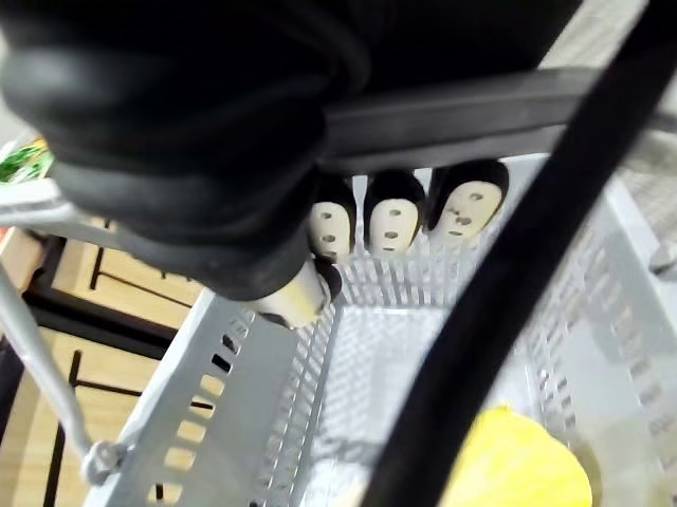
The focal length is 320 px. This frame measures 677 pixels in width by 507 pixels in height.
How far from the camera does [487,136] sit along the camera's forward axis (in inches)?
2.80

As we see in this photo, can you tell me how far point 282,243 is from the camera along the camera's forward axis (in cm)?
6.8

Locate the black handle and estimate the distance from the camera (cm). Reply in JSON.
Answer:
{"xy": [455, 116], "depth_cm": 6.7}

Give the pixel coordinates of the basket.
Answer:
(264,390)

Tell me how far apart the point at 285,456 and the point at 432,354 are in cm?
28.6

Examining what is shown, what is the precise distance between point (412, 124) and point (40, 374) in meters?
0.195

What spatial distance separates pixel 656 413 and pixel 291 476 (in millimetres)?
266

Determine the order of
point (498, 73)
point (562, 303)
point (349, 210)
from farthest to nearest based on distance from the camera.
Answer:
point (562, 303)
point (349, 210)
point (498, 73)

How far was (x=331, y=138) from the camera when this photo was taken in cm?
7.1

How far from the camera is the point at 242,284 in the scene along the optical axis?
7.3 centimetres

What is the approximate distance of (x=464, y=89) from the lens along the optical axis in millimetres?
63

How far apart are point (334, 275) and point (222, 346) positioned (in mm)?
146

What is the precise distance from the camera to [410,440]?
4.9cm

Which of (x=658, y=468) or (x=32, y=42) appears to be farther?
(x=658, y=468)

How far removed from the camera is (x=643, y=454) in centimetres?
15.5

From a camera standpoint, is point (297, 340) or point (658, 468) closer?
point (658, 468)

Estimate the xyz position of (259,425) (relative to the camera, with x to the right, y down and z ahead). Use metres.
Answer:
(-0.057, 0.130, 0.261)

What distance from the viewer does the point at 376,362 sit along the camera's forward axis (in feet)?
1.177

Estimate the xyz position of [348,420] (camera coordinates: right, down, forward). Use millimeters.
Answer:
(19, 161, 331)
